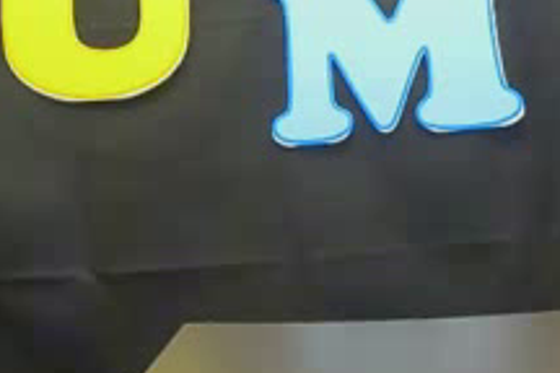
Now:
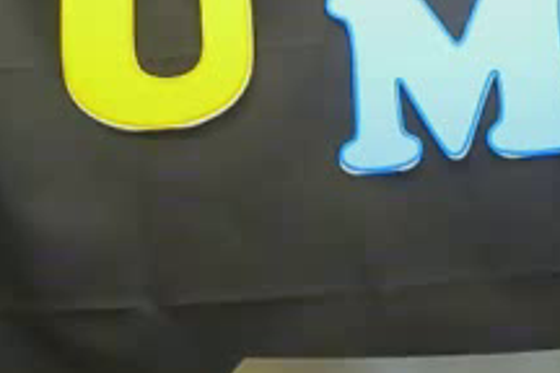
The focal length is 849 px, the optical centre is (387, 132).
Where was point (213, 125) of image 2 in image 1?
[149, 97]
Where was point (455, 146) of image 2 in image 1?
[384, 120]
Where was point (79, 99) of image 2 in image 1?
[18, 71]
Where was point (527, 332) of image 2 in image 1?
[451, 303]
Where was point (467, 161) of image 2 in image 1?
[396, 135]
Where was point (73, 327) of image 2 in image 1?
[10, 297]
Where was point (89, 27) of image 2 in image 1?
out of view
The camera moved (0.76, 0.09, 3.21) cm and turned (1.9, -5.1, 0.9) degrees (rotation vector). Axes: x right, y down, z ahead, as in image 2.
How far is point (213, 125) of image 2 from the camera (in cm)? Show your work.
Match in image 1: (149, 97)
Lens distortion: too large to triangulate
Depth ≈ 116.3 cm
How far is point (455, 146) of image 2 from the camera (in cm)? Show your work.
Match in image 1: (384, 120)
Lens distortion: small
Without the rotation = (384, 120) rotated by (-1.9, 5.1, -0.9) degrees = (460, 148)
Parallax in x = 460 - 455 = 5 px, too small to triangulate
Depth ≈ 114.6 cm
